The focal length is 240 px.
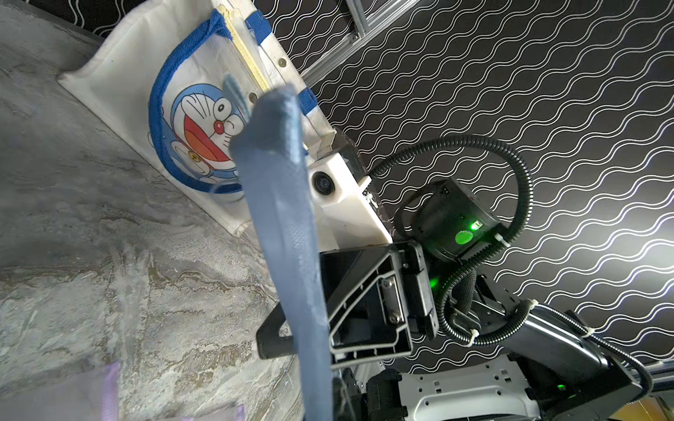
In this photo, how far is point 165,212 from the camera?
12.59 inches

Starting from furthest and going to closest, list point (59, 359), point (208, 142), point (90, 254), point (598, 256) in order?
point (598, 256)
point (208, 142)
point (90, 254)
point (59, 359)

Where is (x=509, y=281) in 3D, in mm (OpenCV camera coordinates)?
(421, 183, 559)

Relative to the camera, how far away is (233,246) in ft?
1.29

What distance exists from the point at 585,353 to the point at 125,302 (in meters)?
0.51

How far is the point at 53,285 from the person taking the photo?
8.48 inches

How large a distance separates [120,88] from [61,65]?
0.07 metres

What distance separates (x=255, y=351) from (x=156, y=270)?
0.597 ft

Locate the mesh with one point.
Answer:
(287,218)

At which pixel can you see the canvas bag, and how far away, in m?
(123, 83), 0.280 m

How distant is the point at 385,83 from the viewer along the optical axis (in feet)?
2.14

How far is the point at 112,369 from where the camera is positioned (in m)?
0.23

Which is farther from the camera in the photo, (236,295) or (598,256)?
(598,256)

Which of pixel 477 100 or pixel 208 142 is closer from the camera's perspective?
pixel 208 142

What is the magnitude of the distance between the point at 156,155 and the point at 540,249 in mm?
769

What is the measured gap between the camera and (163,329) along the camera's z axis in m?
0.27

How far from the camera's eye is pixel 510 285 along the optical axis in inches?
21.94

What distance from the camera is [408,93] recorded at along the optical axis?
2.080ft

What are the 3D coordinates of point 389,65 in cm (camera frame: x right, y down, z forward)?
(15.7, -34.7, 64.8)
